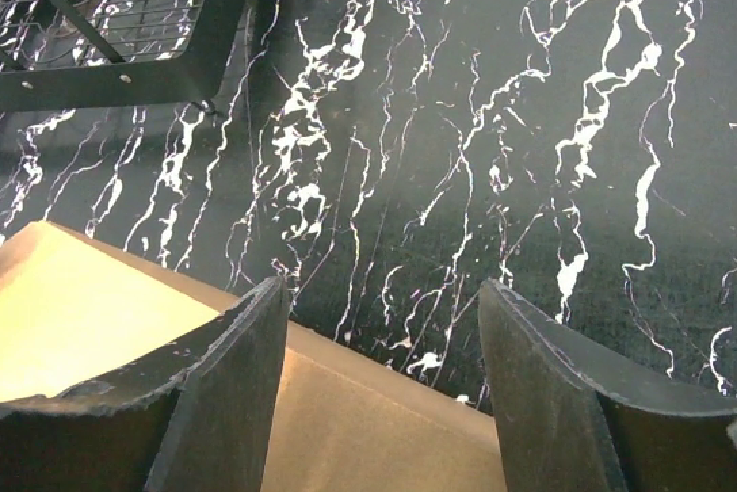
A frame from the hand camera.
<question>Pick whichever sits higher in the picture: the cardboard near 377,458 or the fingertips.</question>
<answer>The fingertips are higher in the picture.</answer>
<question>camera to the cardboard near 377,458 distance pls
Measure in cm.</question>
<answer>The depth is 14.0 cm.</answer>
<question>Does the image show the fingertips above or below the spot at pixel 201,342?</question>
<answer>The fingertips appear above the spot at pixel 201,342 in the image.</answer>
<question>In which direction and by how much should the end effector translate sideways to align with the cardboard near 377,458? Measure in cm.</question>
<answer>It comes to 0.1 cm left.</answer>
